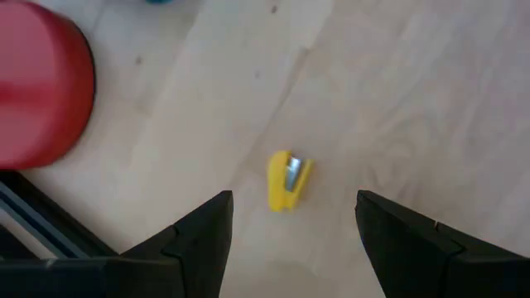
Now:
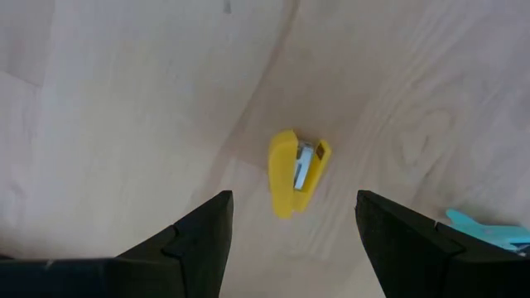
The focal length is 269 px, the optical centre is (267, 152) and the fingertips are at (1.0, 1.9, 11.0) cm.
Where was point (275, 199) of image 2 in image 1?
[270, 198]
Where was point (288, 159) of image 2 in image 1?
[280, 164]
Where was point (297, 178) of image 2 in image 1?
[287, 181]
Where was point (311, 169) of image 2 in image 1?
[298, 174]
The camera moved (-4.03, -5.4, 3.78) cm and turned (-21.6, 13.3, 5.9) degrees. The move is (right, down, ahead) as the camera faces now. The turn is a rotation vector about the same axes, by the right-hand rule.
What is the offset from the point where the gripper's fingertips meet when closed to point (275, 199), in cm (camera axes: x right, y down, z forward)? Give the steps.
Match in image 1: (270, 198)
Lens distortion: small
Without the rotation = (270, 198) rotated by (21.6, -13.3, -5.9) degrees = (205, 98)
Shift in y = 98 − 199 = -101 px
Pixels from centre = 98 − 152 = -54 px
Depth = (focal length × move down − pixels from centre × move ahead) ÷ shift = (269 × (-5.4) − (-54) × 3.78) ÷ (-101) = (-1452.6 − (-204.12)) ÷ (-101) = -1248.48 ÷ (-101) = 12.4 cm
Right of the camera = (x − centre x) × depth ÷ focal length = (275 − 267) × 12.4 ÷ 269 = 0.4 cm
Down from the camera = (y − centre y) × depth ÷ focal length = (199 − 152) × 12.4 ÷ 269 = 2.2 cm
Offset = (right, down, depth) − fingertips = (0.4, 2.2, 12.4) − (1.0, 1.9, 11.0) = (-0.6, 0.3, 1.4) cm
If I closed now, would that point be between the fingertips? maybe
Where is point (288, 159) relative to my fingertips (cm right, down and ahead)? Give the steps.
Match in image 1: (280, 164)
Lens distortion: small
Without the rotation = (280, 164) rotated by (21.6, -13.3, -5.9) degrees = (211, 60)
Shift in y = 60 − 159 = -99 px
Pixels from centre = 60 − 152 = -92 px
Depth = (focal length × move down − pixels from centre × move ahead) ÷ shift = (269 × (-5.4) − (-92) × 3.78) ÷ (-99) = (-1452.6 − (-347.76)) ÷ (-99) = -1104.84 ÷ (-99) = 11.2 cm
Right of the camera = (x − centre x) × depth ÷ focal length = (288 − 267) × 11.2 ÷ 269 = 0.9 cm
Down from the camera = (y − centre y) × depth ÷ focal length = (159 − 152) × 11.2 ÷ 269 = 0.3 cm
Offset = (right, down, depth) − fingertips = (0.9, 0.3, 11.2) − (1.0, 1.9, 11.0) = (-0.1, -1.6, 0.2) cm
If I closed now, would that point be between the fingertips? maybe
